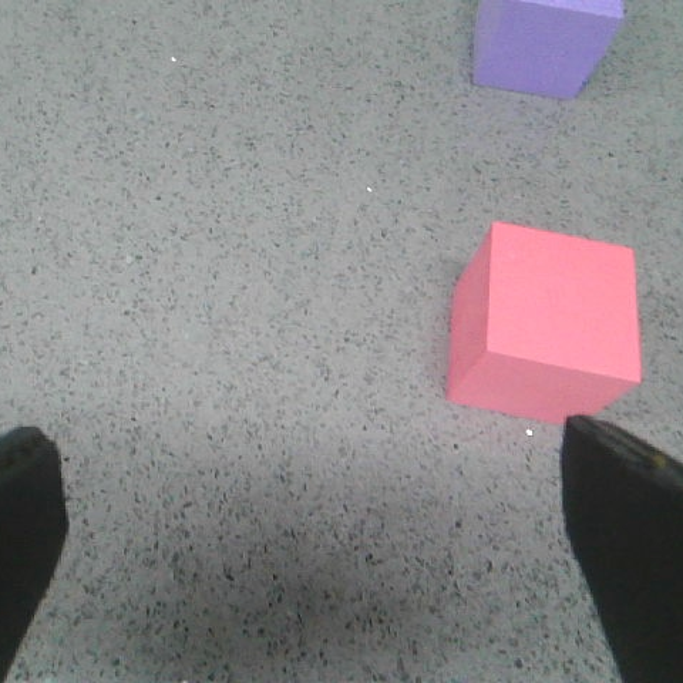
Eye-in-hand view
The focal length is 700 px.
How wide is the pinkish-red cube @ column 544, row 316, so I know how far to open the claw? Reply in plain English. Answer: Looks like 8.1 centimeters.
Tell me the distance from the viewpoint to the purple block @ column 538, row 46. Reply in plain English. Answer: Around 38.1 centimeters.
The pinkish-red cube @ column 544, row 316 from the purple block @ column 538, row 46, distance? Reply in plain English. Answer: 18.3 centimeters or so.
